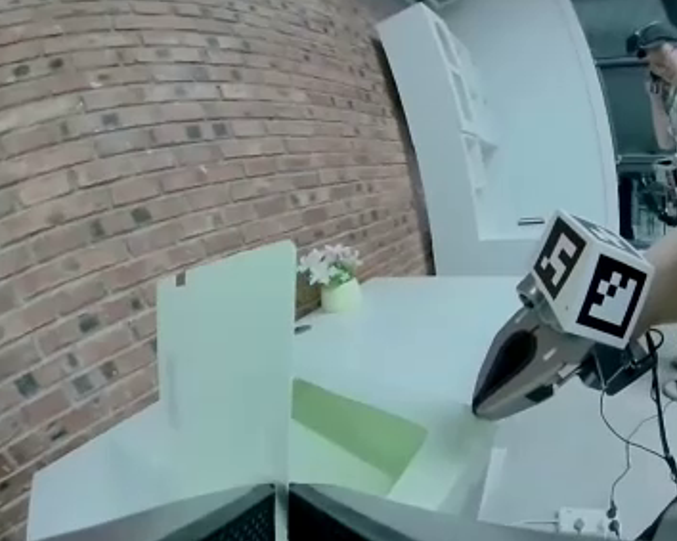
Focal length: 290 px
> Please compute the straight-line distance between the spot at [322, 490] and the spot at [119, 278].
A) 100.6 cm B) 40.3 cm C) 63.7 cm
C
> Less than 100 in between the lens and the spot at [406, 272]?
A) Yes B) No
A
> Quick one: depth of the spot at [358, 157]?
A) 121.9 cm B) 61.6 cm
A
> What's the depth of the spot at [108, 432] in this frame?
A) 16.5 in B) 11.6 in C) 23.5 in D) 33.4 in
A
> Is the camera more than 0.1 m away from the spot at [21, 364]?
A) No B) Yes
B
